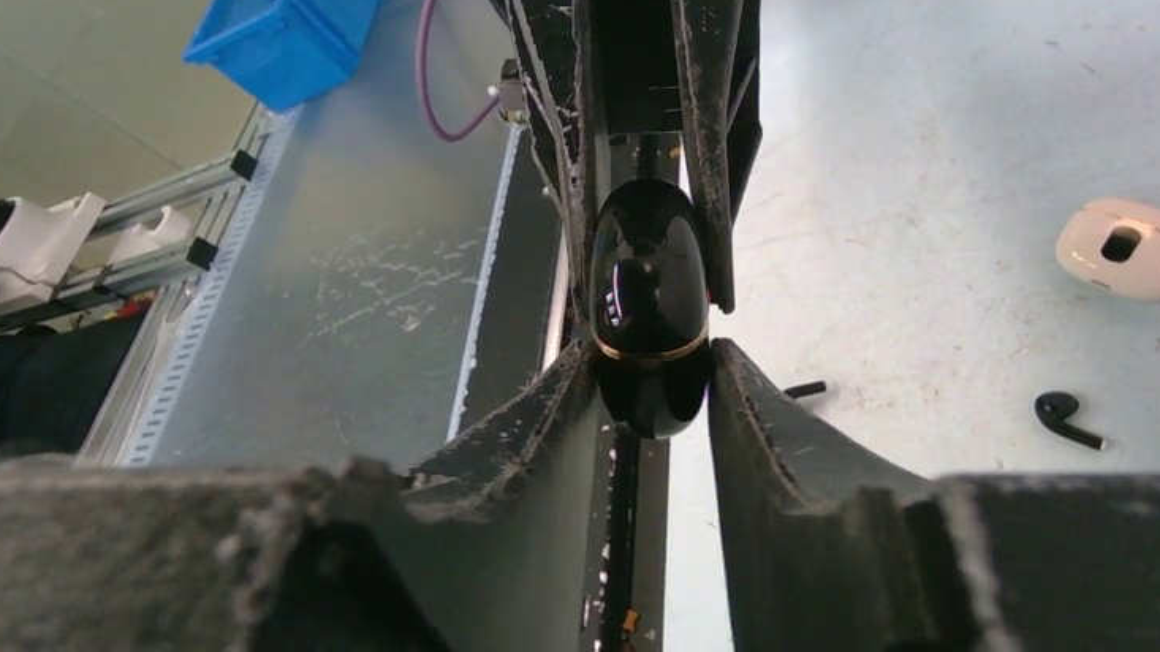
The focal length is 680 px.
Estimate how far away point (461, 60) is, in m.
0.704
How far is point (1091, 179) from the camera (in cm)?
35.8
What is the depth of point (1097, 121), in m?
0.372
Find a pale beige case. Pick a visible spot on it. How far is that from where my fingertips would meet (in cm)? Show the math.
Where the fingertips would meet: pixel (651, 355), depth ≈ 14.9 cm
Pale beige case: pixel (1125, 247), depth ≈ 31.2 cm
Ahead = object depth − fingertip depth = 31.2 − 14.9 = 16.3 cm
Right of the fingertips ≈ 21.8 cm
Down from the fingertips ≈ -3.0 cm
Distance = √(ahead² + right² + down²) = √(16.3² + 21.8² + (-3.0)²) = 27.4 cm
